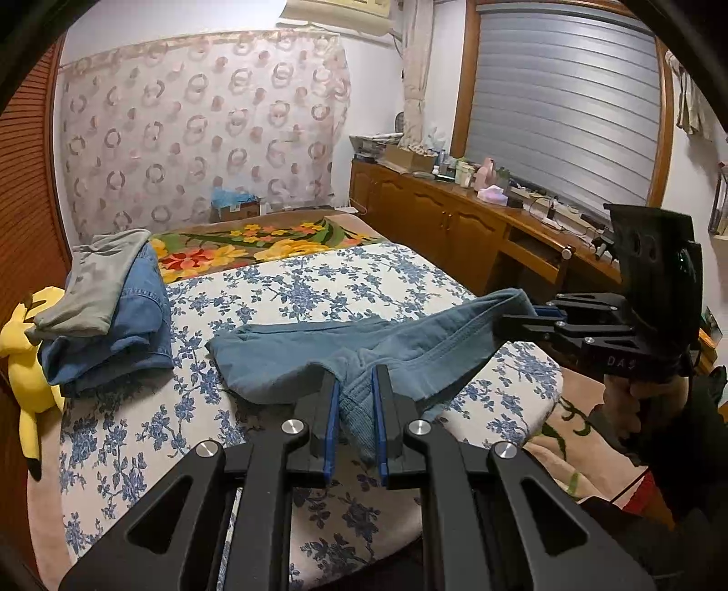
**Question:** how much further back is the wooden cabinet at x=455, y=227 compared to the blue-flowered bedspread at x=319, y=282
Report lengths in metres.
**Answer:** 1.042

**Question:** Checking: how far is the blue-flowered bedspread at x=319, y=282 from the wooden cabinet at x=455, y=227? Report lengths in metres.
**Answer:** 1.284

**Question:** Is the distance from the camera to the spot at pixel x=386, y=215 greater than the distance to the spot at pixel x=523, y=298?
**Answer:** Yes.

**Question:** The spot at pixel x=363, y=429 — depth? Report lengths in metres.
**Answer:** 0.107

